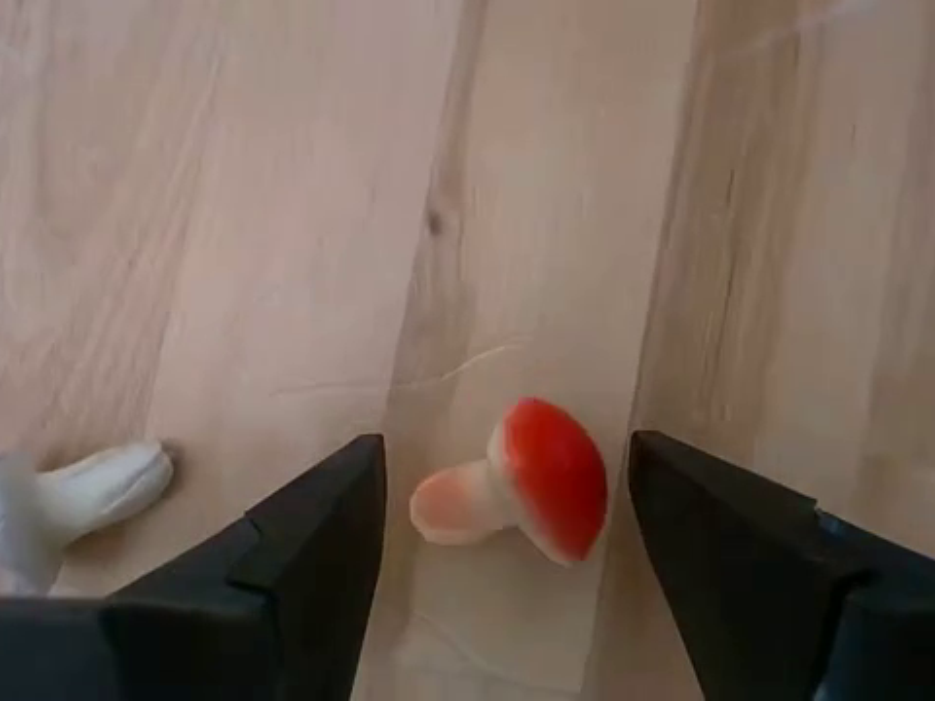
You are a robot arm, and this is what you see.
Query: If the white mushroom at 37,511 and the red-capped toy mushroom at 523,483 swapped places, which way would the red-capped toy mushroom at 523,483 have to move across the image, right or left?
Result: left
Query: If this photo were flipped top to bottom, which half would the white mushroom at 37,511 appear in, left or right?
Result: left
